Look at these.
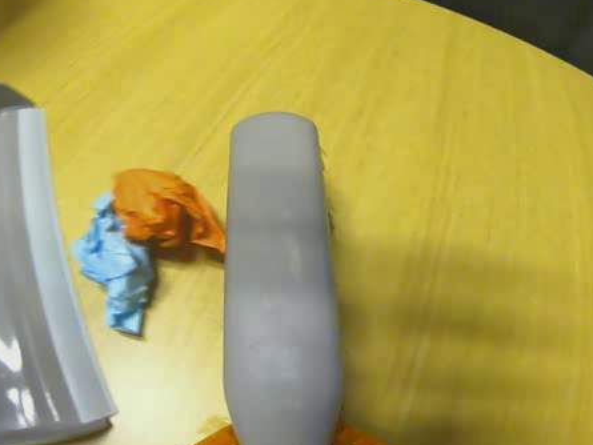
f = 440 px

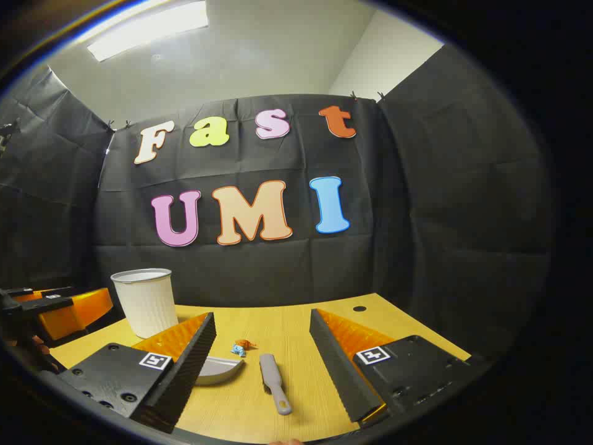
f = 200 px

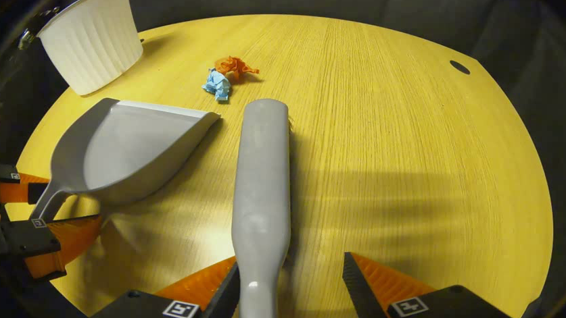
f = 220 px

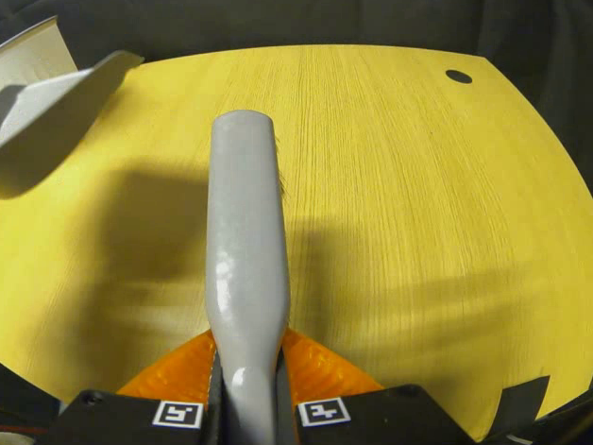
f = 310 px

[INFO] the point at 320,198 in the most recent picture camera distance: 279 mm
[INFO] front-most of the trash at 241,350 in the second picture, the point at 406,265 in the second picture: the trash at 241,350 in the second picture
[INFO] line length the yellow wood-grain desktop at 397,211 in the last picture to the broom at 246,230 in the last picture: 186 mm
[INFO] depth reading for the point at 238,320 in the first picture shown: 110 mm
